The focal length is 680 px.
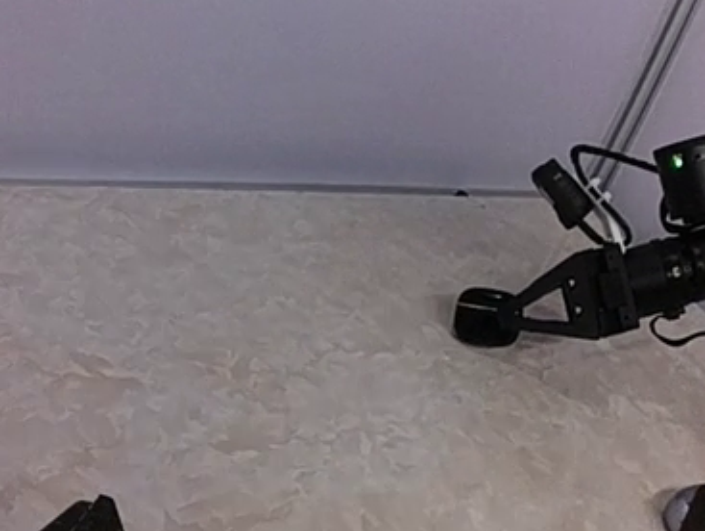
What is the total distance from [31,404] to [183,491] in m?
0.101

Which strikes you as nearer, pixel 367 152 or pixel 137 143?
pixel 137 143

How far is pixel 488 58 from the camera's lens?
0.711 m

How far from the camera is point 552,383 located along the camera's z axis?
52.8cm

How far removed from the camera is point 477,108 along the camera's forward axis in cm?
75.2

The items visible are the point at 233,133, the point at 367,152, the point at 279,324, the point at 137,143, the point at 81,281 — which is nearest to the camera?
the point at 81,281

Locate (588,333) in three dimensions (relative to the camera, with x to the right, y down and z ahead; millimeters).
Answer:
(170, 51, 470)

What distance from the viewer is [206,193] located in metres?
0.599

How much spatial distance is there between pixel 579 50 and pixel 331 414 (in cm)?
56.4

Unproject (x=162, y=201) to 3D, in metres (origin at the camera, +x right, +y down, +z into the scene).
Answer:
(-0.163, -0.053, 0.565)

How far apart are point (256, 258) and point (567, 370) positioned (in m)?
0.275

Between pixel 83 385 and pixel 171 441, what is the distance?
6.5 centimetres

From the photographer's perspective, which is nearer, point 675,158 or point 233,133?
point 675,158

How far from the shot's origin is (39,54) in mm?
496

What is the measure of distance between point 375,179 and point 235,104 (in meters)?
0.200

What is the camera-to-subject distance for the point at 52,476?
1.072 feet

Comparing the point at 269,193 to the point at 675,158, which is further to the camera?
the point at 269,193

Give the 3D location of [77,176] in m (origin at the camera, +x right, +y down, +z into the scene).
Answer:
(-0.250, -0.077, 0.578)

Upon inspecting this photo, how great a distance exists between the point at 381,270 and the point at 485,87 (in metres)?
0.278

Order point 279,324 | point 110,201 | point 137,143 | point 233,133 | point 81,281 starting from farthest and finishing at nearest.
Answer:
point 233,133 > point 137,143 > point 110,201 > point 279,324 > point 81,281

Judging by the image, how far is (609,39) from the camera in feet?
2.541

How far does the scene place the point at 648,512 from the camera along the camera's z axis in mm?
433

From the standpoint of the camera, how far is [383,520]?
374mm
